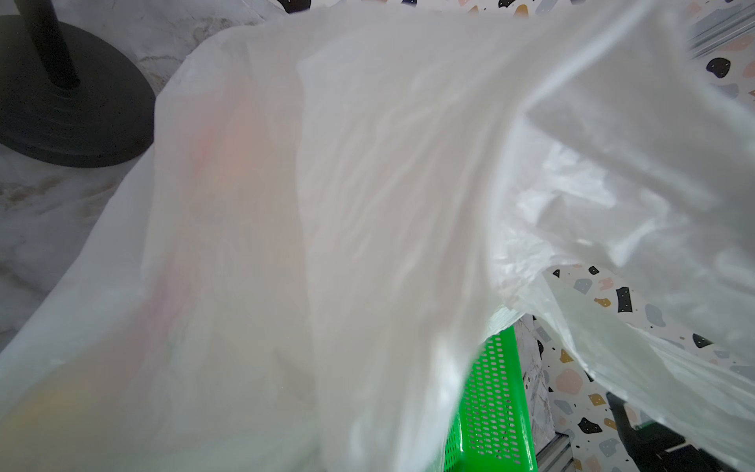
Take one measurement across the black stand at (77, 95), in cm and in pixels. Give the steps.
Physical size ≈ 11.5 cm
Edges: (77, 27), (77, 166)
Size in pixels = 166 - 27 = 139 px
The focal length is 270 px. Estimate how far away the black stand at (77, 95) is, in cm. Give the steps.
Distance from the camera = focal length · physical size / size in pixels = 270 · 11.5 / 139 = 22.3 cm
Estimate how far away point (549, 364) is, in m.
0.676
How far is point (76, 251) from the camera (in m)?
0.208
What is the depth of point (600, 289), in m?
0.628
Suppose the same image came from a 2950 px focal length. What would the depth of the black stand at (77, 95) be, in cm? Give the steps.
Distance from the camera = focal length · physical size / size in pixels = 2950 · 11.5 / 139 = 244.1 cm
